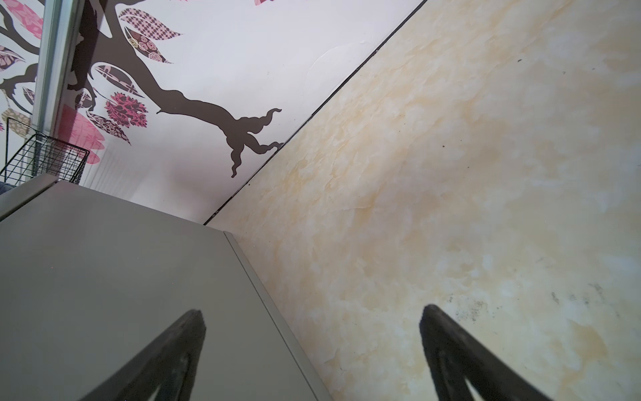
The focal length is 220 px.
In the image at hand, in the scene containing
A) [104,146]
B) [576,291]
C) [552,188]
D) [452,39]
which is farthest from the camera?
[104,146]

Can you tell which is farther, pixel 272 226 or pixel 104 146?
pixel 104 146

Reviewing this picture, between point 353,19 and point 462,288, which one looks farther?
point 353,19

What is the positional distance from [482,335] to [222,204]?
0.73 meters

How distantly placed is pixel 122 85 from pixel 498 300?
0.68 meters

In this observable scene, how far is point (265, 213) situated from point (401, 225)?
0.32m

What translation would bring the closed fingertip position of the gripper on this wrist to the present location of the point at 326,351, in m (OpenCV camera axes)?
(0.020, 0.133, 0.179)

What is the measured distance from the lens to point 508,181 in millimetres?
205

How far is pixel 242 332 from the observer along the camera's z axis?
278 millimetres

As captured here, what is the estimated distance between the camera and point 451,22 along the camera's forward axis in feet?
1.05

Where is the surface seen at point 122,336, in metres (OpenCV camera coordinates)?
(-0.167, 0.121, 0.198)

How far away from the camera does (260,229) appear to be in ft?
1.63

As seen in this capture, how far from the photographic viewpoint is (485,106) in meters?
0.24

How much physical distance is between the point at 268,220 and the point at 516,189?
40.4 centimetres

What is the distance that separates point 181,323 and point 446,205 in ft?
0.81

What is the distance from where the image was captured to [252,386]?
218 millimetres

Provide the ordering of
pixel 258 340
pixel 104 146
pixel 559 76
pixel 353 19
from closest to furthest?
1. pixel 559 76
2. pixel 258 340
3. pixel 353 19
4. pixel 104 146

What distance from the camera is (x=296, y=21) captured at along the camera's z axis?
429mm

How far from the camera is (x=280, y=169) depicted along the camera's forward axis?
1.738ft

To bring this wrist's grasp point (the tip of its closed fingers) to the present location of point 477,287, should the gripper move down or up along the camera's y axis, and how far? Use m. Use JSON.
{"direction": "down", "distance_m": 0.029}

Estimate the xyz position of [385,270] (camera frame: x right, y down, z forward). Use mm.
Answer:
(85, 86, 259)

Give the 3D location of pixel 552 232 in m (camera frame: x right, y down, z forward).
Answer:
(0.187, 0.031, 0.174)

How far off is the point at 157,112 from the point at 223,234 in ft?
1.01

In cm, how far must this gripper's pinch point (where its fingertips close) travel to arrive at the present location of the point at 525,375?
18.0

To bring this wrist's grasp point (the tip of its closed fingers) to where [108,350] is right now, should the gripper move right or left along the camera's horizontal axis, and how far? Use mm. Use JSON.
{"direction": "left", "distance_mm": 164}

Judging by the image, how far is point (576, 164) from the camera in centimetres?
17.8

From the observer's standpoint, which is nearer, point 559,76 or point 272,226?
point 559,76
